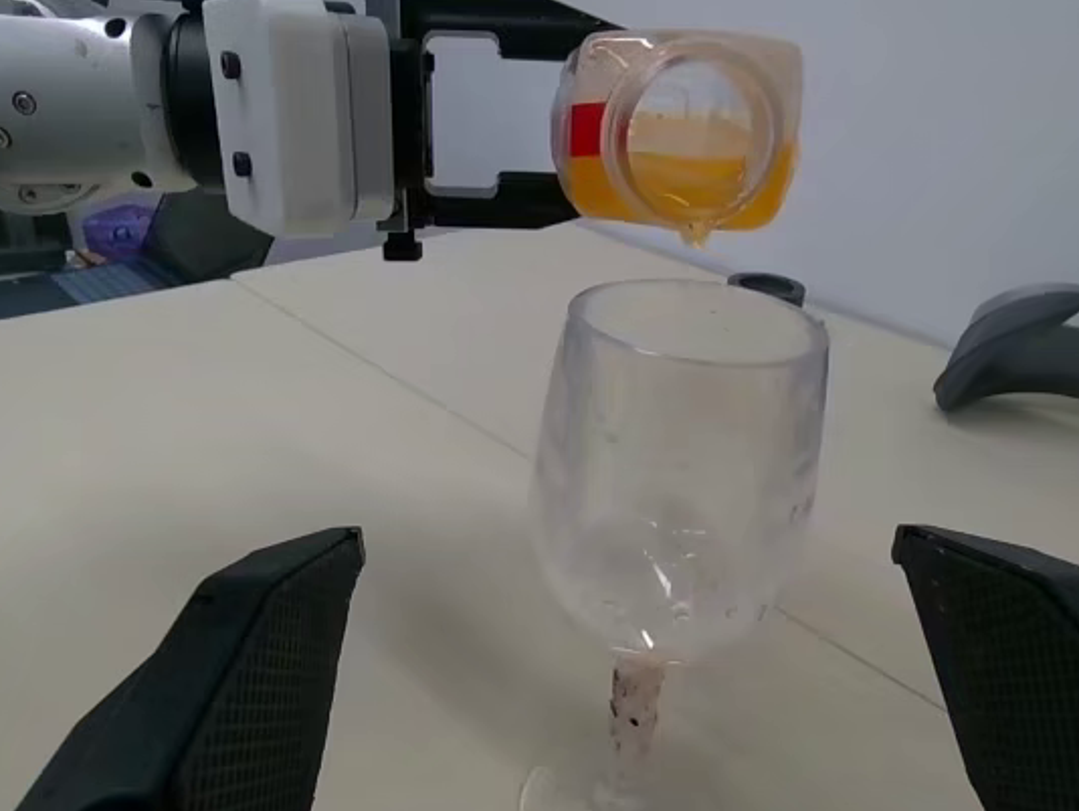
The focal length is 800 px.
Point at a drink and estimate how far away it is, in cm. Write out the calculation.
Pixel: (694, 183)
Opposite edges: (553, 124), (796, 146)
Size in the image = √((796 − 553)² + (146 − 124)²) = 244 px
Real size ≈ 5.4 cm
Depth = focal length × real size / size in the image = 800 × 5.4 / 244 = 17.7 cm
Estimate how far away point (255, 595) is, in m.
0.074
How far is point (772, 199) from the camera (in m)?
0.174
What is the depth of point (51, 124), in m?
0.212
